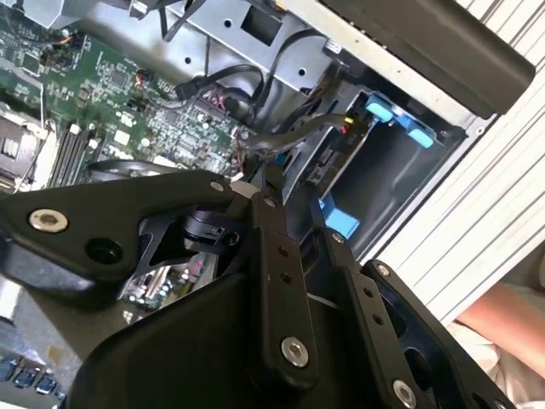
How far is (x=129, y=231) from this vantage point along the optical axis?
0.243 ft

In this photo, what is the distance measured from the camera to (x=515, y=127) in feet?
1.18

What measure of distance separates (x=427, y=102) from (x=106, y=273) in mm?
183

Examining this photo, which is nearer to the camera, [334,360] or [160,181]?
[334,360]

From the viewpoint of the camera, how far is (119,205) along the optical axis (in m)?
0.08

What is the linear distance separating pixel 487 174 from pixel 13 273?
1.451 ft

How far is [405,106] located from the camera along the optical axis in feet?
0.66

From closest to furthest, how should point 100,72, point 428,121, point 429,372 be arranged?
point 429,372
point 428,121
point 100,72

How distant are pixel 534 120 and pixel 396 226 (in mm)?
263

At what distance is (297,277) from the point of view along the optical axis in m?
0.09

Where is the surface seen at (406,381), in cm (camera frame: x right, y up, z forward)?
(2.8, -3.6, 6.8)

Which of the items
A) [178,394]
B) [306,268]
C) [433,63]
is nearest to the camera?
[178,394]

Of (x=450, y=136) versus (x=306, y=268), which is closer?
(x=306, y=268)

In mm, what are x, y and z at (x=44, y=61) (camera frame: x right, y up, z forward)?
(-205, 129, 302)

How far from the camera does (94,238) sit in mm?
68

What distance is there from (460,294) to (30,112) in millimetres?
564

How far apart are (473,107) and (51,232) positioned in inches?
8.15

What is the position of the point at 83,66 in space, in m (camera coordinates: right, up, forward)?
(-0.176, 0.129, 0.314)

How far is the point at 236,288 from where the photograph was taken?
0.08 m

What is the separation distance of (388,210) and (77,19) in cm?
26.7

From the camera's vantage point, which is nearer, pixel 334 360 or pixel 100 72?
pixel 334 360

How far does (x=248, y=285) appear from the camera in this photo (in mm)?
84

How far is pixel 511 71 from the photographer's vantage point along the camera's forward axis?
17.8cm
